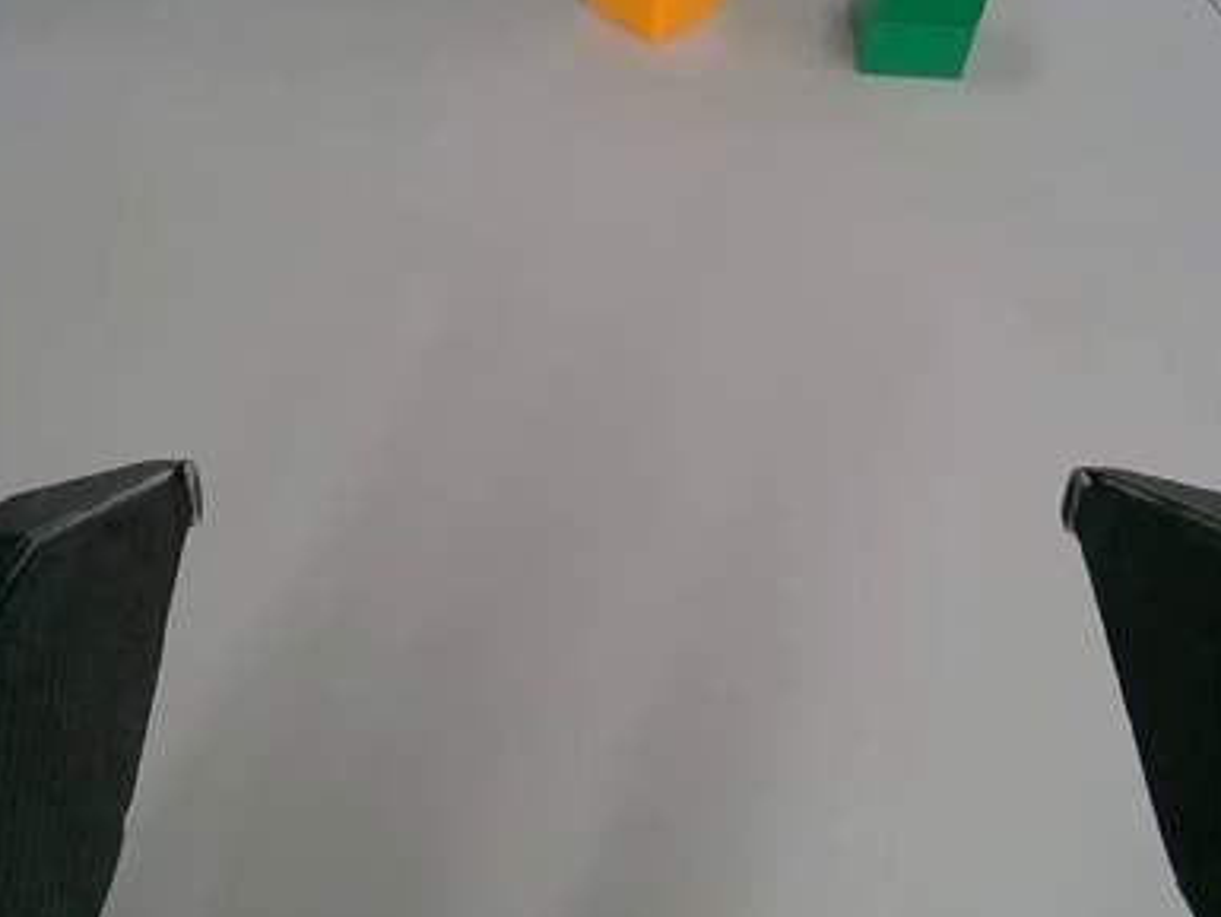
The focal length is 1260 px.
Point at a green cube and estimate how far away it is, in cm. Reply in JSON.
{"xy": [886, 46], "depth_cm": 36.3}
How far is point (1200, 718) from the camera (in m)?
0.08
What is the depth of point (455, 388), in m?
0.29
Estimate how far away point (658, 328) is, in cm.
30.2
